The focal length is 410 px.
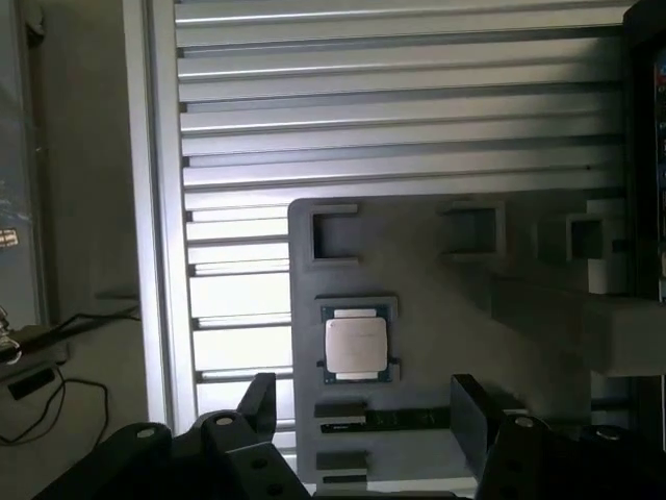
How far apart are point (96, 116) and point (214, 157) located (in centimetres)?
102.0

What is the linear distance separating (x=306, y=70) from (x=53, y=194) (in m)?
1.09

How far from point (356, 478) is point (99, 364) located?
1.09 meters

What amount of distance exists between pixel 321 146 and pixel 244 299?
124 mm

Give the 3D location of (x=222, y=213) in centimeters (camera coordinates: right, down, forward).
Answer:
(-8.0, -3.0, 29.9)

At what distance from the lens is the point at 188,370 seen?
0.30 m

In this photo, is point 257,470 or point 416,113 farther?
point 416,113

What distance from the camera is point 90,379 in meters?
1.12

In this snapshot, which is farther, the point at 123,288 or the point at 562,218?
the point at 123,288

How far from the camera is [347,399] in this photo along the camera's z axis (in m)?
0.29

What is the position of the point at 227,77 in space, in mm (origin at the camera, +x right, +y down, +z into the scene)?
(-76, -129, 296)

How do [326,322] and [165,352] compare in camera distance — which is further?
[165,352]

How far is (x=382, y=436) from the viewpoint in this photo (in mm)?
268

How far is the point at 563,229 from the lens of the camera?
258 mm

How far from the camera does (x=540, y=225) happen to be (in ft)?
0.94

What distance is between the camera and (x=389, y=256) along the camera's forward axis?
292 mm

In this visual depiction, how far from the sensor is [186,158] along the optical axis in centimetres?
29.9

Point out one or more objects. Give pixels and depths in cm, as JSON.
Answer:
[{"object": "grey fixture plate", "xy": [437, 313], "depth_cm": 29.2}, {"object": "slatted aluminium table", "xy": [364, 126], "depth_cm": 29.6}]
